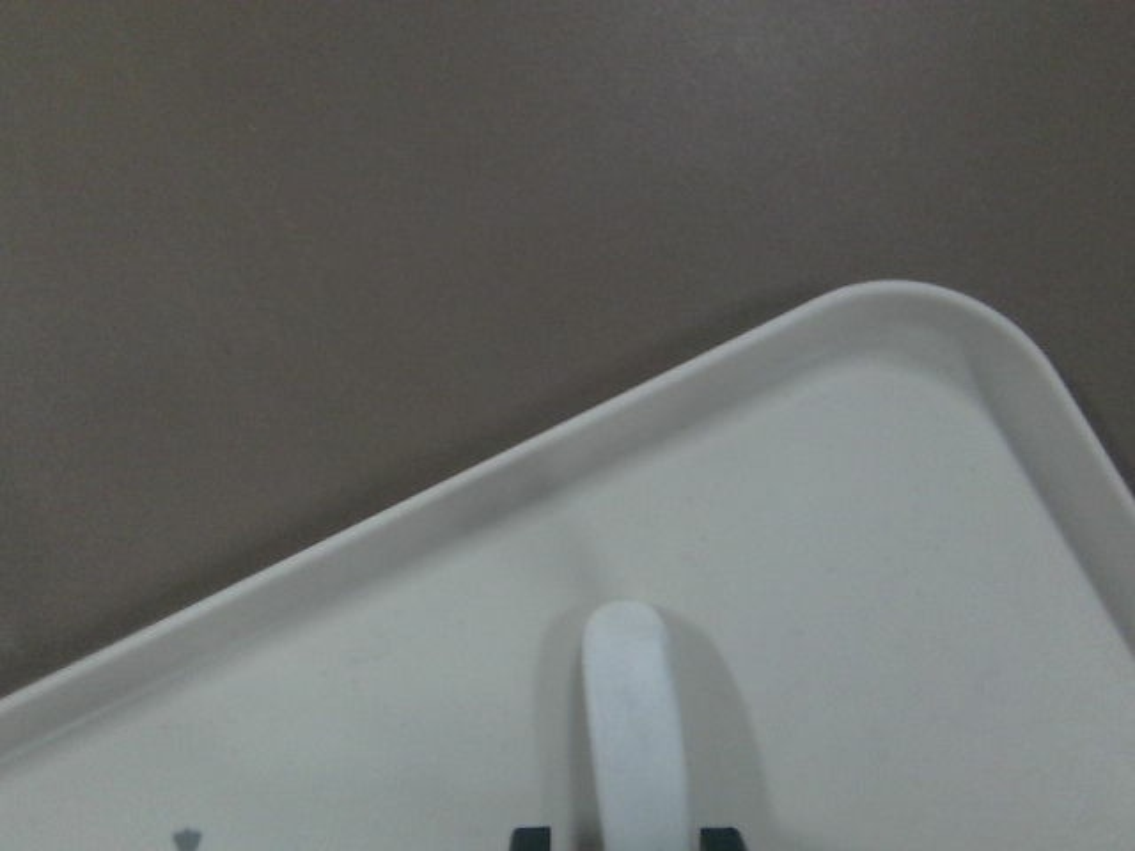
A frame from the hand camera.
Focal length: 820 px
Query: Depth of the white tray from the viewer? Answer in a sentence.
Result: From the viewpoint of this photo, the white tray is 7 in away.
